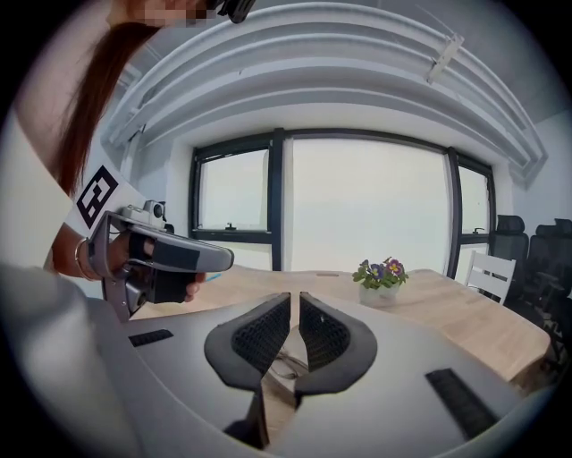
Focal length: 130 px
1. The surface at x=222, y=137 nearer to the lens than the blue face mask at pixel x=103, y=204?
There isn't a blue face mask in this view.
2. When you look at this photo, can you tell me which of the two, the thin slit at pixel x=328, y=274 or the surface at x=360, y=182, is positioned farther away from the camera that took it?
Of the thin slit at pixel x=328, y=274 and the surface at x=360, y=182, the one farther from the camera is the surface at x=360, y=182.
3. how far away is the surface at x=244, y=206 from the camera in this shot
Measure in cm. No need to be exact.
From the lens, the surface at x=244, y=206 is about 114 cm away.
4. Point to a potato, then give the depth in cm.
I can't answer that: there isn't a potato in the photo.
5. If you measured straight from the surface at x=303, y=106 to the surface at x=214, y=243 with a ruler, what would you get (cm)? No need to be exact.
Taking depth into account, the surface at x=303, y=106 and the surface at x=214, y=243 are 133 cm apart.
